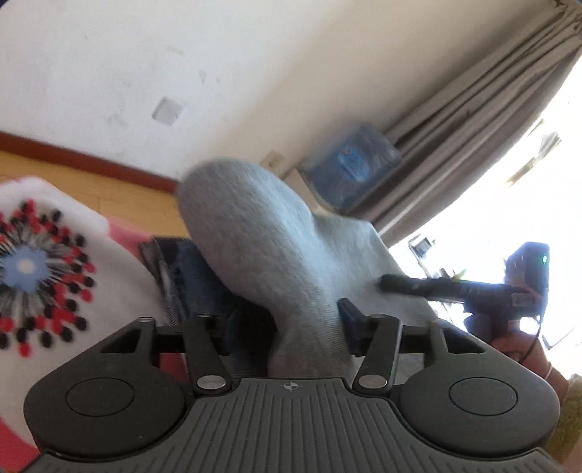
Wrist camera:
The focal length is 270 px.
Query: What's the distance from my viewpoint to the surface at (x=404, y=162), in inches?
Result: approx. 44.2 in
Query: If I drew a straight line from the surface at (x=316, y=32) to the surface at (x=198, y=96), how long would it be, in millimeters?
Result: approx. 456 mm
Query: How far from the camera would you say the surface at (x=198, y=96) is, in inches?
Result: approx. 30.9 in
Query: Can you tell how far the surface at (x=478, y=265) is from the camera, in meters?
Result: approx. 2.266 m
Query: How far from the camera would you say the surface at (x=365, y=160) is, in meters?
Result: approx. 1.085 m
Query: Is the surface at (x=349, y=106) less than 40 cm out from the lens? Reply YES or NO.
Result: NO
